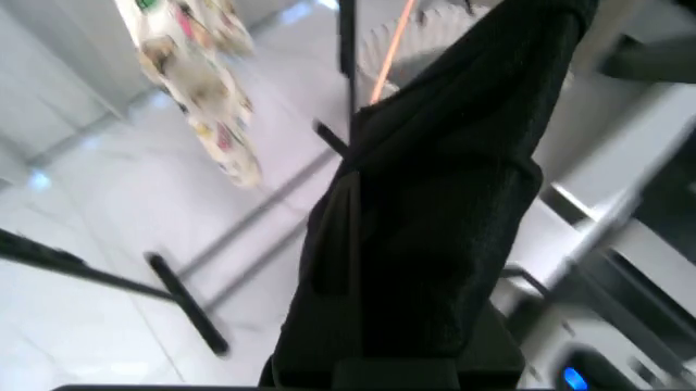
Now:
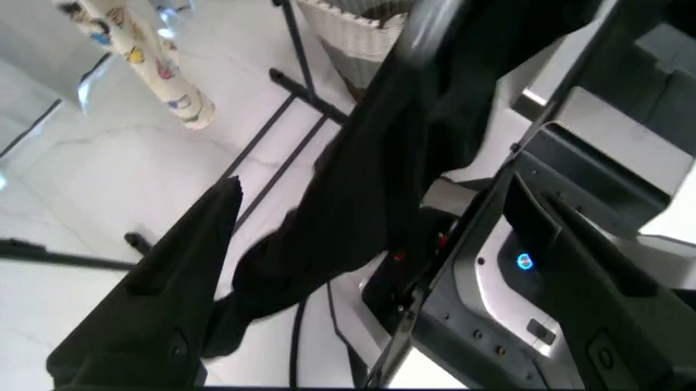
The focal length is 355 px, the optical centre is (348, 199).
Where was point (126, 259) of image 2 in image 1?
[144, 280]
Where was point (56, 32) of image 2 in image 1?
[129, 55]
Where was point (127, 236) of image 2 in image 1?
[147, 254]
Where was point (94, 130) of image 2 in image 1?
[138, 147]
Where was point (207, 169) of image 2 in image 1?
[237, 204]
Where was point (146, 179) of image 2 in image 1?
[177, 203]
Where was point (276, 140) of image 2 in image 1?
[309, 188]
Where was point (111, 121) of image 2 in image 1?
[156, 141]
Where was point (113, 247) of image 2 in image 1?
[132, 263]
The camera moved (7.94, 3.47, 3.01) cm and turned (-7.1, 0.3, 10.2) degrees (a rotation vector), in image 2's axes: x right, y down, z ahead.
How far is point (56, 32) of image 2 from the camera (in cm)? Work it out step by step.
Match in image 1: (129, 55)
Lens distortion: too large to triangulate
Estimated depth ≈ 111.0 cm
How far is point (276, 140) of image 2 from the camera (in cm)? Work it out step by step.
Match in image 1: (309, 188)
Lens distortion: small
With the camera's turn undone = (309, 188) rotated by (7.1, -0.3, -10.2) degrees = (301, 151)
Disparity in x = 301 − 276 = 25 px
Pixels from centre = 301 − 348 = -47 px
Depth = (focal length × move right − pixels from centre × move ahead) ÷ disparity = (355 × 7.94 − (-47) × 3.01) ÷ 25 = (2818.7 − (-141.47)) ÷ 25 = 2960.17 ÷ 25 = 118.4 cm
